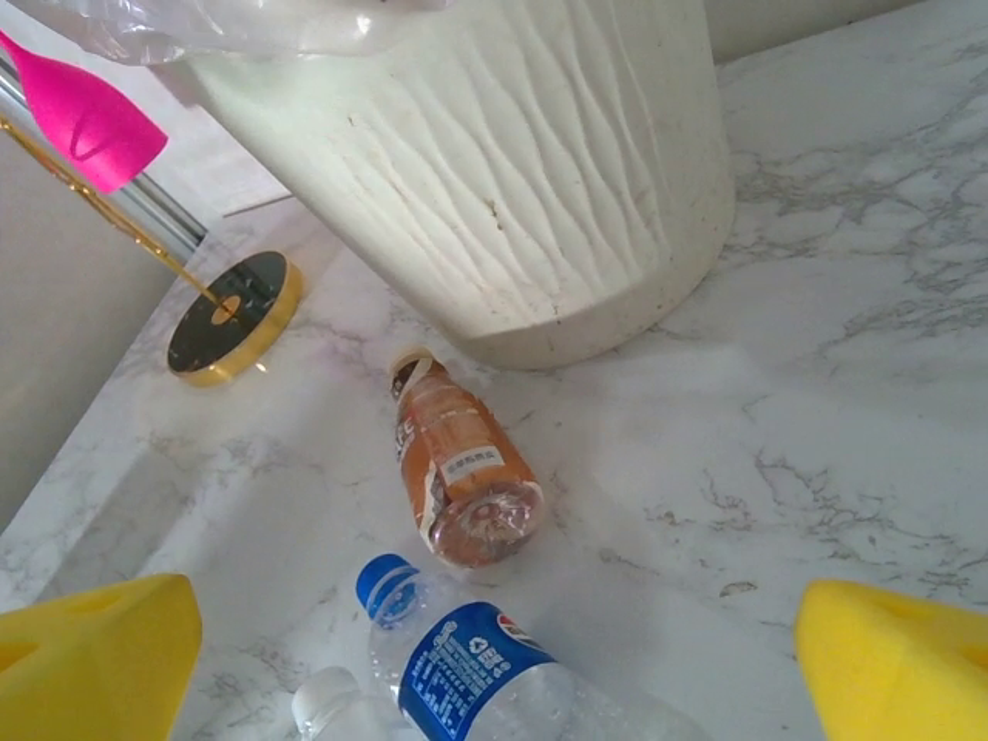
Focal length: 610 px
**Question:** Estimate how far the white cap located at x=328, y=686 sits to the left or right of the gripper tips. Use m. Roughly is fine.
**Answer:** It comes to 0.08 m to the left.

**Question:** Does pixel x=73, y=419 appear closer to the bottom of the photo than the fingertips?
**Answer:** No.

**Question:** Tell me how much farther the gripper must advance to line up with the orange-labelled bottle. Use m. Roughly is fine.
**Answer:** The orange-labelled bottle: 0.15 m.

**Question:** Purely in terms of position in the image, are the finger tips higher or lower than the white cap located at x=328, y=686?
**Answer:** The finger tips are higher in the image.

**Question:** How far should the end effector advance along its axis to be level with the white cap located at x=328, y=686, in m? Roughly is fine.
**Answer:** About 0.12 m, forward only.

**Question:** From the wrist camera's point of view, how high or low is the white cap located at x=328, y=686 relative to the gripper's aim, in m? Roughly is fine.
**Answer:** 0.16 m down in the wrist view.

